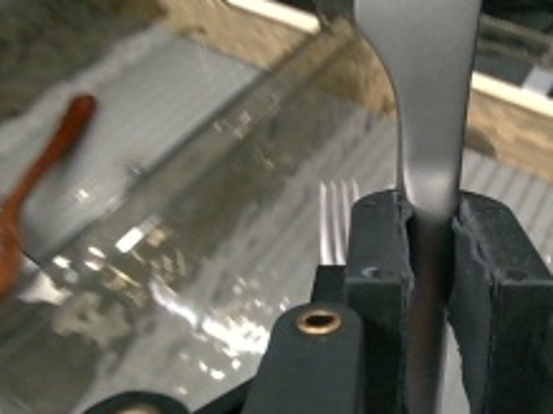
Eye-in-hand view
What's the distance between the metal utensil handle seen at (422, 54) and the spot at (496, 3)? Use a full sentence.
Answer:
The segment joining the metal utensil handle seen at (422, 54) and the spot at (496, 3) has a length of 57 in.
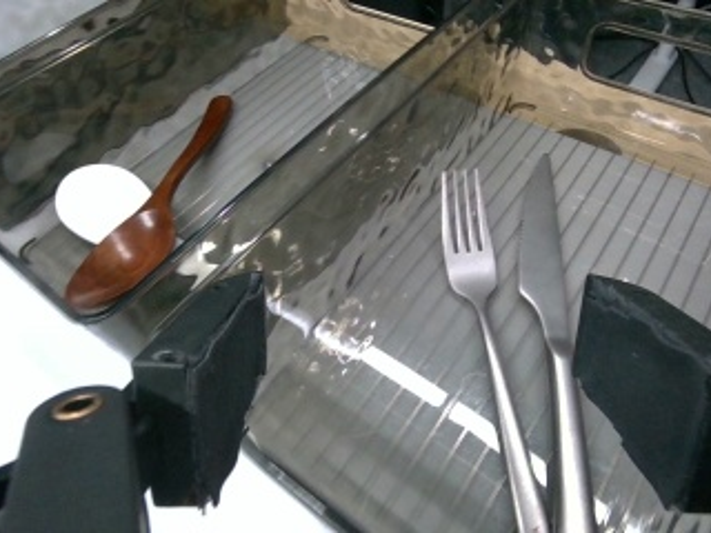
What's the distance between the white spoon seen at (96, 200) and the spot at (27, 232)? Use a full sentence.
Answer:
The segment joining the white spoon seen at (96, 200) and the spot at (27, 232) has a length of 2 in.
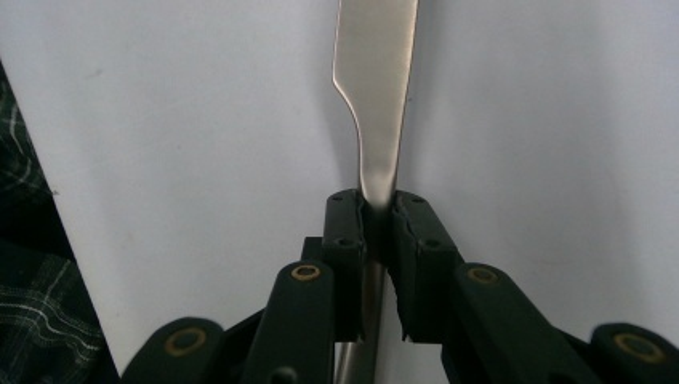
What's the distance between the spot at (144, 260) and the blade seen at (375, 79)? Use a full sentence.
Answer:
The segment joining the spot at (144, 260) and the blade seen at (375, 79) has a length of 4 in.
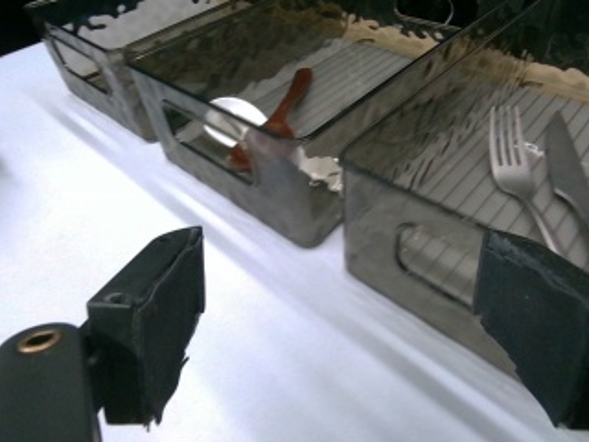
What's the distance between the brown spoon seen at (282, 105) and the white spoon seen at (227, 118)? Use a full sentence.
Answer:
The segment joining the brown spoon seen at (282, 105) and the white spoon seen at (227, 118) has a length of 5 in.
